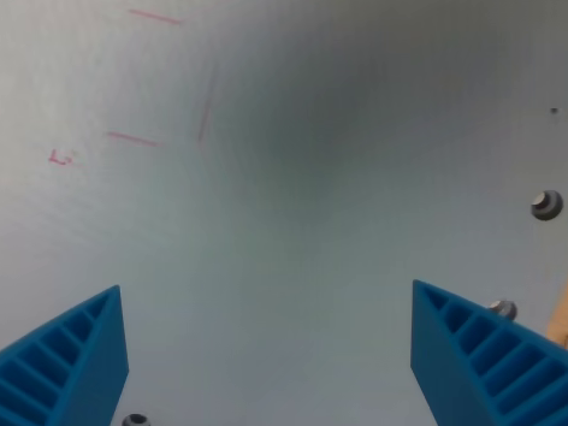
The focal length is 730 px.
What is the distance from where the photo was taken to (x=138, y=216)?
1.362 feet

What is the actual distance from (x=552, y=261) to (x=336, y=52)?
17.9 centimetres

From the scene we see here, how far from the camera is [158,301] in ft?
1.42

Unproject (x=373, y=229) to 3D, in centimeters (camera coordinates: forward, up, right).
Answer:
(42.5, -0.9, 5.2)

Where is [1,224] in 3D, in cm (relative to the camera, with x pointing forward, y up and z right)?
(41.3, -0.7, -16.1)

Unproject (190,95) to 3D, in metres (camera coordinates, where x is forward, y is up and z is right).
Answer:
(0.396, 0.063, -0.050)

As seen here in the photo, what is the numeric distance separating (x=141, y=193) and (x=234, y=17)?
108 mm

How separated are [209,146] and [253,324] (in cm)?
11.2

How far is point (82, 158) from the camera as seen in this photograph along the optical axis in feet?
1.32

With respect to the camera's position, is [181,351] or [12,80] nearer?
[12,80]

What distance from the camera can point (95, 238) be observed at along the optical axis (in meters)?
0.42

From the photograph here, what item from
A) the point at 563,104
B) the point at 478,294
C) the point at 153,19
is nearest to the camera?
the point at 153,19

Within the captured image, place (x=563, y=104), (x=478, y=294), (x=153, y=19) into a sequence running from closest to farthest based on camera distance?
(x=153, y=19) → (x=563, y=104) → (x=478, y=294)

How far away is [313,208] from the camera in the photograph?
0.42m

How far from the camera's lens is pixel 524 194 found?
42.4cm

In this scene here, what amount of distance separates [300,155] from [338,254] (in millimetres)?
64

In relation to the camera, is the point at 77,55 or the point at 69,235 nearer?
the point at 77,55

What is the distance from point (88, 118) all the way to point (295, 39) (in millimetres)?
119

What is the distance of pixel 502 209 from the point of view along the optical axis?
426 mm

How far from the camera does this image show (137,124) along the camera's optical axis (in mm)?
399

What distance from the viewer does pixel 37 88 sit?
0.39 meters

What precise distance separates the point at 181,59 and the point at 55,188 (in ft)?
0.33

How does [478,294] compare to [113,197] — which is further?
[478,294]
